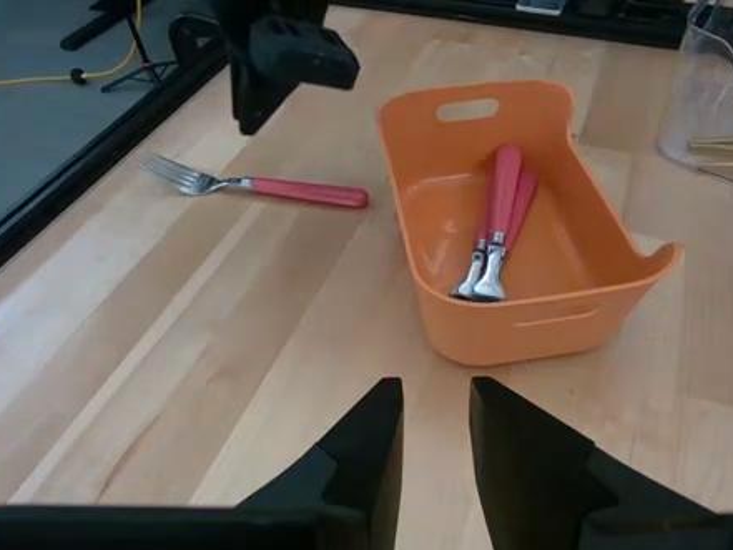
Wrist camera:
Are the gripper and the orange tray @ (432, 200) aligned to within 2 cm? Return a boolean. false
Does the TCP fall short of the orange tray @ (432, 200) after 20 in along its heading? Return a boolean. false
